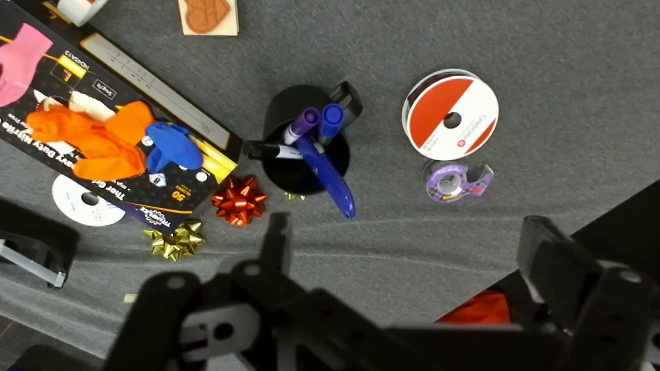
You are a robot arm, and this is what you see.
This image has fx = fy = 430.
Euclidean the black glove box at (151, 84)–the grey table at (552, 49)	16.4 inches
the glossy blue stick at (327, 173) camera range	15.5 inches
the grey table at (552, 49) depth from viewpoint	17.9 inches
the glossy blue stick at (327, 173) to the blue-capped marker at (331, 115) straight line	3.9 inches
pixel (505, 202) distance from the red ribbon spool at (454, 115)	6.6 inches
pixel (191, 48) → pixel (4, 305) length	18.9 inches
